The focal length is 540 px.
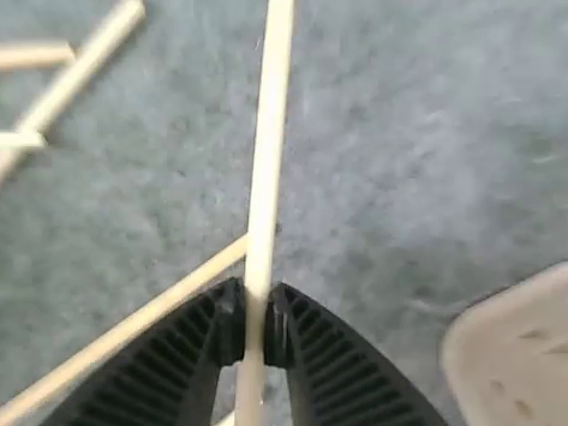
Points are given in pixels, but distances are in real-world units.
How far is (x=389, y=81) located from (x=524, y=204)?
73 mm

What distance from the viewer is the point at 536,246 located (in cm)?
22.1

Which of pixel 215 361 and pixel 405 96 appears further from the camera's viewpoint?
pixel 405 96

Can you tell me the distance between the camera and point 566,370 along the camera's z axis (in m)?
0.166

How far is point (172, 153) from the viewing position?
201 millimetres

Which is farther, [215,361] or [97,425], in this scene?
[215,361]

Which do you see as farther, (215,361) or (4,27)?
(4,27)

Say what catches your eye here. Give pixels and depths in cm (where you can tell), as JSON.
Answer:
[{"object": "basket", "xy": [558, 377], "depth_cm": 16.5}, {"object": "chopstick", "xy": [268, 114]}]

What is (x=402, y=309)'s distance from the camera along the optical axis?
0.708 feet

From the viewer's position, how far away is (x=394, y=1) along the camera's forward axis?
0.686ft

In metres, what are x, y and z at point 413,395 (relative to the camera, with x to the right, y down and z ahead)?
(0.021, 0.030, 0.091)

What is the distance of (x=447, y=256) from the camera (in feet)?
0.712

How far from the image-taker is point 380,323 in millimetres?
215

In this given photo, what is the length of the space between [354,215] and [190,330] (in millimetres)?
115

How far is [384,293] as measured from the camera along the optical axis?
214 mm

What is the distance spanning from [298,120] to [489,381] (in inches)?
4.56

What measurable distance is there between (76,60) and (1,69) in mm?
26

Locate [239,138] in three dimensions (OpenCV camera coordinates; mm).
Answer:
(-17, -28, 204)
